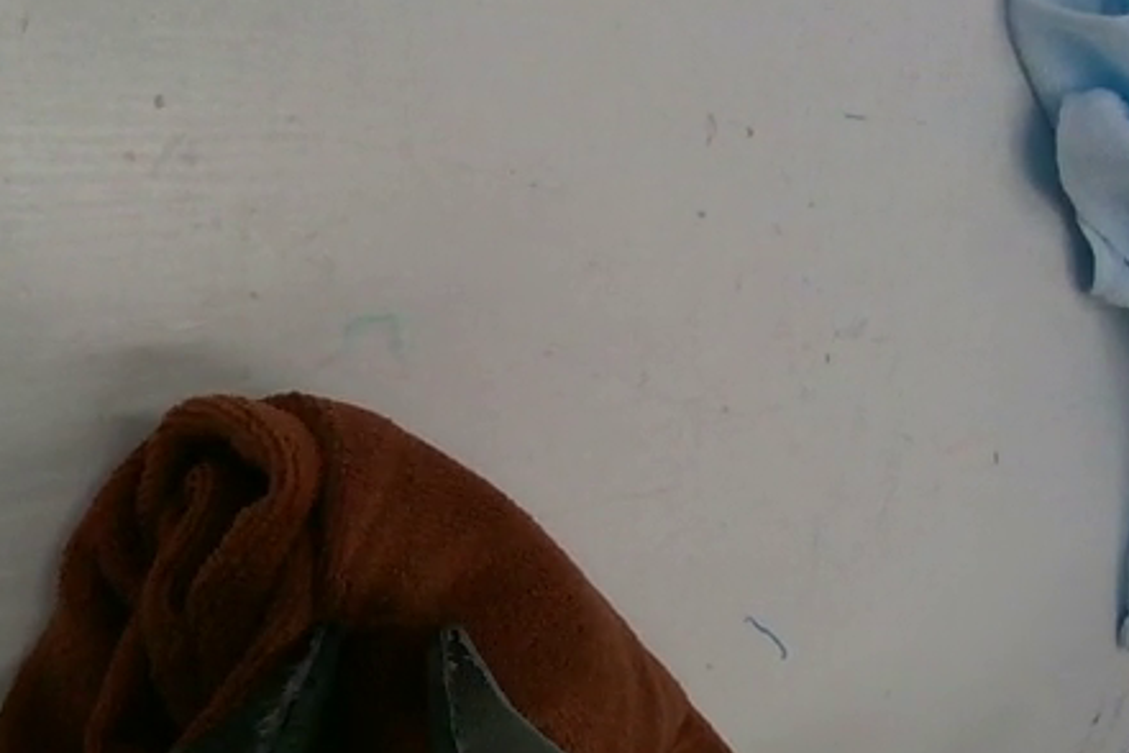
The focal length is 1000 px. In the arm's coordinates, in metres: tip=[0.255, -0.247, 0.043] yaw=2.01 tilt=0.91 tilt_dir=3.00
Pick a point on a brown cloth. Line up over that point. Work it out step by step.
Brown cloth: pixel (275, 518)
Spot straight below the gripper: (386, 639)
Error right in the image ≈ -0.018 m
Error up in the image ≈ 0.020 m
Image right, in the arm's axes = (cos(yaw), sin(yaw)) = (cos(2.01), sin(2.01)) = (-0.425, 0.905)
Image up, in the arm's axes = (-sin(yaw), cos(yaw)) = (-0.905, -0.425)
Move = error right × image right + error up × image up = -0.018 × (-0.425, 0.905) + 0.020 × (-0.905, -0.425) = (-0.010, -0.025) m
Target = tip + move = (0.255, -0.247) + (-0.010, -0.025) = (0.245, -0.272) m
Length of the move = √((-0.010)² + (-0.025)²) = 0.027 m
Lined up before the move (within 0.02 m)? 0.027 ≥ 0.02, so no
